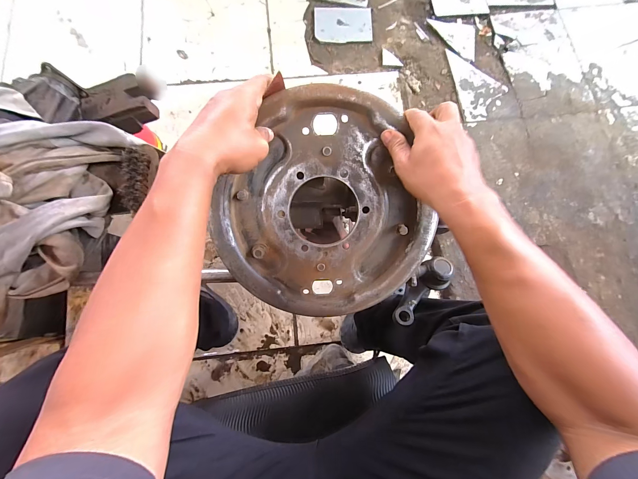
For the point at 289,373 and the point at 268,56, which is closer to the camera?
the point at 289,373

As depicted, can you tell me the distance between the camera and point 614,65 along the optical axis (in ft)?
2.772

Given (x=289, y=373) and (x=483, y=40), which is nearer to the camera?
(x=289, y=373)

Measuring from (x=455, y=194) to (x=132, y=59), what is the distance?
39.27 inches

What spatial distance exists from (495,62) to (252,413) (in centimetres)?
116.5

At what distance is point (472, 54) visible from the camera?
84.2 centimetres

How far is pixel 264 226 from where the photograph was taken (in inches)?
14.61

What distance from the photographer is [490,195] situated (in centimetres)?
25.5

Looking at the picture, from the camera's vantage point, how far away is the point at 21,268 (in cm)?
33.8

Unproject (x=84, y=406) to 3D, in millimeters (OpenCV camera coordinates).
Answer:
(-147, 105, 170)

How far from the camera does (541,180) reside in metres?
0.789

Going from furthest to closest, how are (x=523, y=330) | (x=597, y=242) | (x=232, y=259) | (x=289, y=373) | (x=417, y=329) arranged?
(x=597, y=242) > (x=289, y=373) > (x=417, y=329) > (x=232, y=259) > (x=523, y=330)

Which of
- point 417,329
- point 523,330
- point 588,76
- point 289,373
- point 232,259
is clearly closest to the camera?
point 523,330

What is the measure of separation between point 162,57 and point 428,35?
82.9 centimetres

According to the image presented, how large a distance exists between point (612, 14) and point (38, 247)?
1598 millimetres

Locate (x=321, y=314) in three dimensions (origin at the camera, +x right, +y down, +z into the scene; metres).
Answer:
(0.004, 0.109, 0.394)

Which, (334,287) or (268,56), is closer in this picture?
(334,287)

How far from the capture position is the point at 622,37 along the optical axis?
864 millimetres

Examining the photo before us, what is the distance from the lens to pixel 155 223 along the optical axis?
0.720 ft

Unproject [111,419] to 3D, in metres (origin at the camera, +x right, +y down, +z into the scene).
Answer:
(-0.137, 0.119, 0.178)

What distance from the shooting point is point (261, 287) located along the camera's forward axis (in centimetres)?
38.1

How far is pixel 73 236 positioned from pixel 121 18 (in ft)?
2.817

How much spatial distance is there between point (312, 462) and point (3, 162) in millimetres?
543
